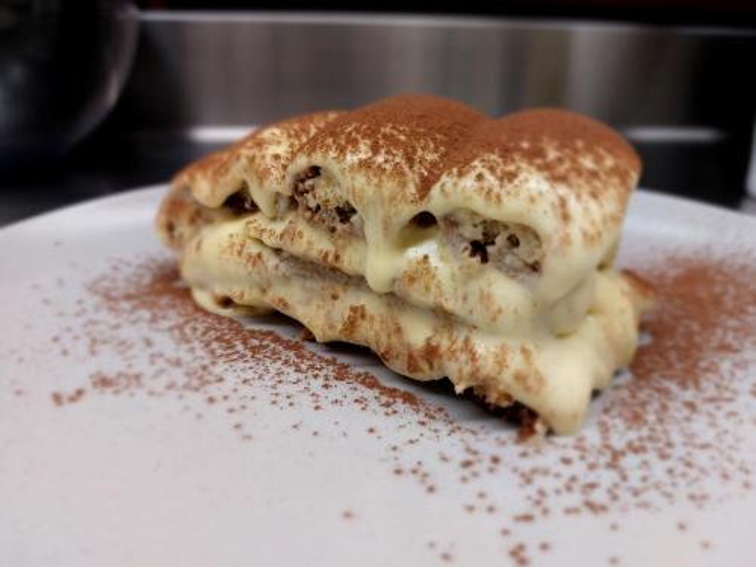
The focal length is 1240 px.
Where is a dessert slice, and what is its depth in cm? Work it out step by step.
Pixel: (425, 245)
Edge pixels: (171, 191), (647, 291)
Span in the image = √((647 − 171)² + (291 − 191)²) = 486 px
Real span ≈ 10.5 cm
Depth = focal length × real span / span in the image = 1240 × 10.5 / 486 = 26.8 cm
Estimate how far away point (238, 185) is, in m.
0.300
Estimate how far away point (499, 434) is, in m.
0.252
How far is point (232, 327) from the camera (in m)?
0.296
